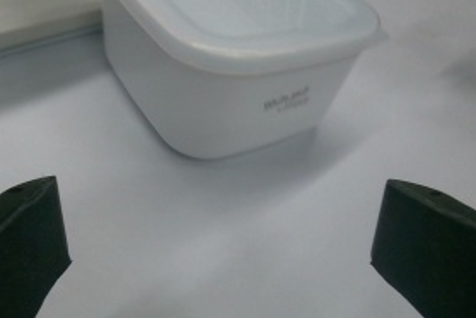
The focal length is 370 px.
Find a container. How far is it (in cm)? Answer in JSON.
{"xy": [232, 67], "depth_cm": 13.3}
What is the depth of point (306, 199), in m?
0.183
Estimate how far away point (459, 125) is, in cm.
24.7
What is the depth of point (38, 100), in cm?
19.8
